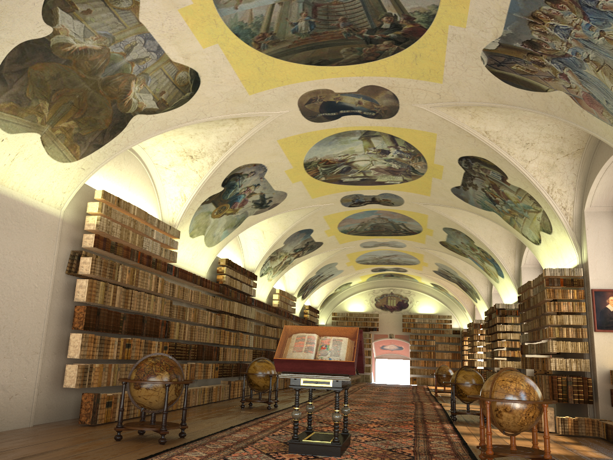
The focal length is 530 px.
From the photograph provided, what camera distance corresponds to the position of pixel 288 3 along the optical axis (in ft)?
30.4

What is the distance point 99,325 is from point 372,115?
8076mm

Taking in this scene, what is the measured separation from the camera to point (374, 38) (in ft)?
33.3

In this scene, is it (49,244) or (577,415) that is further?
(577,415)

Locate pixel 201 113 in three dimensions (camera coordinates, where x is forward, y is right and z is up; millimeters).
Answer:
(12012, -2378, 2875)

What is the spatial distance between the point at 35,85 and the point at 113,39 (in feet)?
4.93

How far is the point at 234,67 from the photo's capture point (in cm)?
1089

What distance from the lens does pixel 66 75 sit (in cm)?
910

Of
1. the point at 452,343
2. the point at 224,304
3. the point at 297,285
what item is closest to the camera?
the point at 224,304

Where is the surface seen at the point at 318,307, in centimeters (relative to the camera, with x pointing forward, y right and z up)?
(3816, 88, -481)

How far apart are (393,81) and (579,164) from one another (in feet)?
16.5

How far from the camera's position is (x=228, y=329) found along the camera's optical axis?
1990 centimetres

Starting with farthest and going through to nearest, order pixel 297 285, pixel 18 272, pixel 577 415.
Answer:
pixel 297 285
pixel 577 415
pixel 18 272

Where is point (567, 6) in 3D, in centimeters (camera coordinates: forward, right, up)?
(760, 373, 334)

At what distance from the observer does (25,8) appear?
7.72m

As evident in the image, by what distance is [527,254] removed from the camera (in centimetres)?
2004

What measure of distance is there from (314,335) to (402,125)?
7.18 meters

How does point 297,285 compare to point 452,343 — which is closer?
point 297,285

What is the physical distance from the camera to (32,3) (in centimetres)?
771

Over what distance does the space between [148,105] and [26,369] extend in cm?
562

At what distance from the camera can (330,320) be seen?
129 ft

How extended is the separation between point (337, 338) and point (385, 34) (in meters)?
5.71

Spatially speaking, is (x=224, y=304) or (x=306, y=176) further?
(x=224, y=304)
